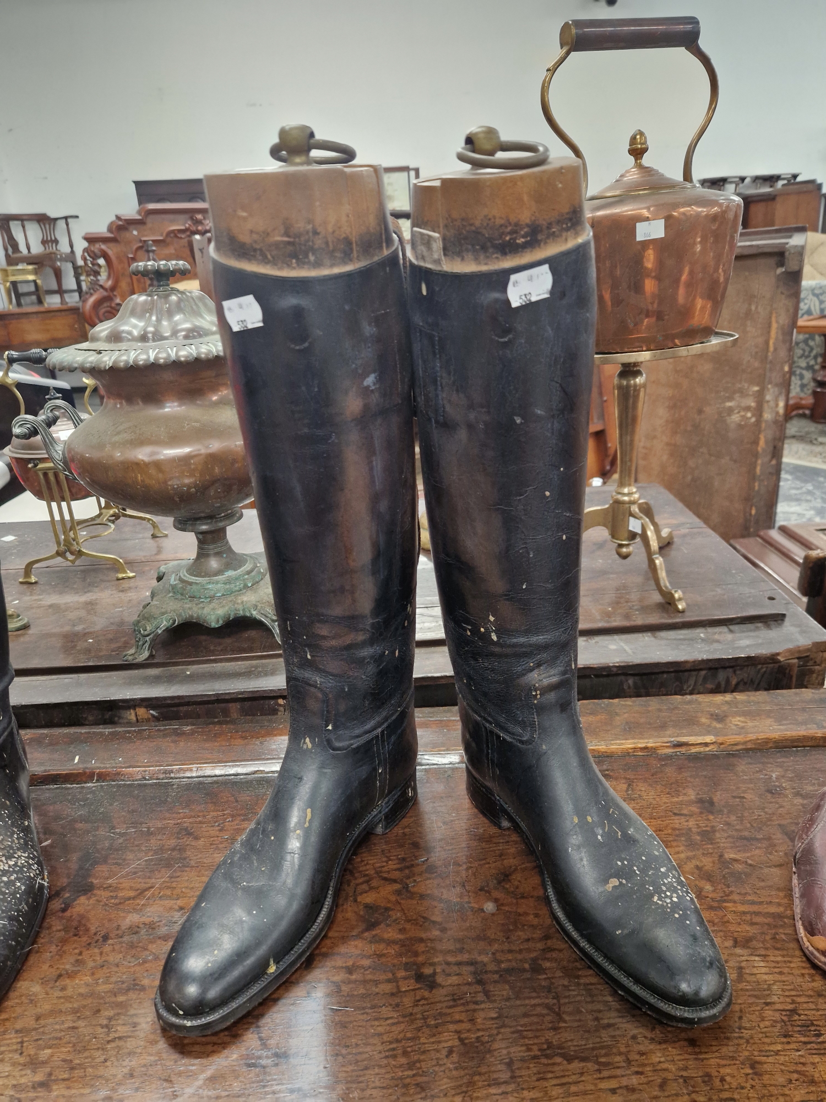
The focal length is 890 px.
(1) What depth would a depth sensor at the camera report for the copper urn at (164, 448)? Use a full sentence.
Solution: Along the camera's viewing axis, the copper urn at (164, 448) is 0.804 m out.
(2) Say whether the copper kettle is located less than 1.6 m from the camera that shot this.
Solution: Yes.
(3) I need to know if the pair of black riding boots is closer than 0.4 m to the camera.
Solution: No.
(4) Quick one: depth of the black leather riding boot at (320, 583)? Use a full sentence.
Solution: The black leather riding boot at (320, 583) sits 0.562 m from the camera.
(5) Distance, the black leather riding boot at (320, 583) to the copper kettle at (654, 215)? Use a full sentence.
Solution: The black leather riding boot at (320, 583) and the copper kettle at (654, 215) sit about 0.481 m from each other.
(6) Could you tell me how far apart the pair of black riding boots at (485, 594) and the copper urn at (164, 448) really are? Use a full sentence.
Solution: The real-world distance between the pair of black riding boots at (485, 594) and the copper urn at (164, 448) is approximately 0.379 m.
